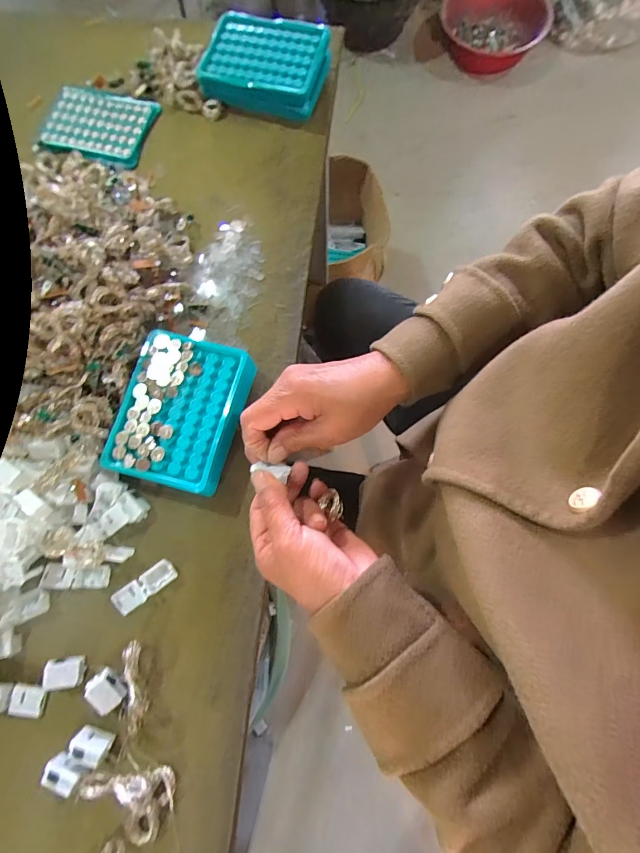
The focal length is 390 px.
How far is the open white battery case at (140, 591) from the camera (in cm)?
32.9
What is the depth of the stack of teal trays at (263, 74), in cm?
44.9
